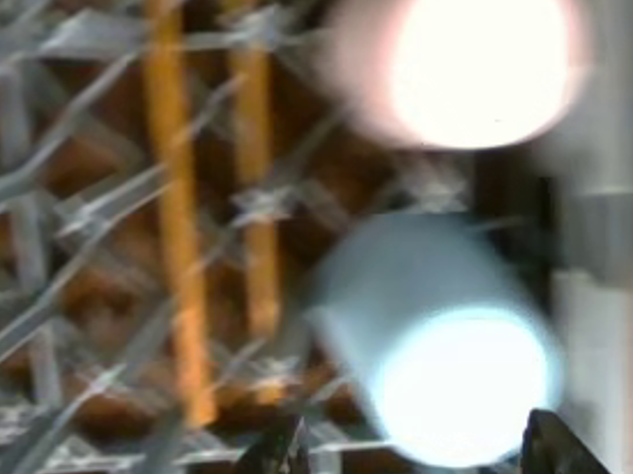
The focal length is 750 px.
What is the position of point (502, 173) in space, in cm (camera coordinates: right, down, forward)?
(7.8, -2.6, 30.3)

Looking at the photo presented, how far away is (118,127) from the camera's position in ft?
1.027

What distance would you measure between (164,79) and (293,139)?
54mm

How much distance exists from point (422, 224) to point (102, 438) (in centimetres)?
17.6

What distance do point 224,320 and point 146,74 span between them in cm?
10.6

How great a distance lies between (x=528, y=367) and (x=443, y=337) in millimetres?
29

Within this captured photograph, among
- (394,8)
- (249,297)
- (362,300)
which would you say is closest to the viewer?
(394,8)

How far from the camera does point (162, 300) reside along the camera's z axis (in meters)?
0.327

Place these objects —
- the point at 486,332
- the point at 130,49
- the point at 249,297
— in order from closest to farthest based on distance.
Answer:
the point at 486,332
the point at 130,49
the point at 249,297

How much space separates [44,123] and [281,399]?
150 mm

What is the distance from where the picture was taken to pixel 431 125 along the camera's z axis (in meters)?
0.210

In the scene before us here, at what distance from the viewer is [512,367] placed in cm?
22.6

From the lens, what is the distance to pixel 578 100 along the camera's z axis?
22.3 cm

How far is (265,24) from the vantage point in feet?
0.955

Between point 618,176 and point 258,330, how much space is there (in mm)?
172

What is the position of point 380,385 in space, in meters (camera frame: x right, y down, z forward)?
(0.020, 0.044, 0.227)

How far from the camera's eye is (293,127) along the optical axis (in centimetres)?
30.5

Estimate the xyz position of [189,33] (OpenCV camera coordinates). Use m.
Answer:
(-0.048, -0.079, 0.295)

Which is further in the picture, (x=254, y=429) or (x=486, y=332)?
(x=254, y=429)

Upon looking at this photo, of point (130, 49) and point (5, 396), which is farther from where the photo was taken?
point (5, 396)

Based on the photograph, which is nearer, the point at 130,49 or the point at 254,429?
the point at 130,49

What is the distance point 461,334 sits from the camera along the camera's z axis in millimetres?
223

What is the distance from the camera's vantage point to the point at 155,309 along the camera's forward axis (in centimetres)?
32.9
